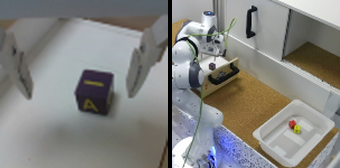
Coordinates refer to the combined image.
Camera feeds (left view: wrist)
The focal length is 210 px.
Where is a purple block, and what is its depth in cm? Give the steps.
Pixel: (92, 91)
Endpoints: (91, 111), (97, 71)
Size in the image = sqrt((97 - 91)^2 + (111 - 71)^2) = 40 px
Physical size ≈ 4.4 cm
Distance from the camera = focal length * physical size / size in the image = 210 * 4.4 / 40 = 23.1 cm
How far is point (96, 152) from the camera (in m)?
0.214
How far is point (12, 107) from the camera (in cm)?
25.9
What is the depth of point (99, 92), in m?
0.215
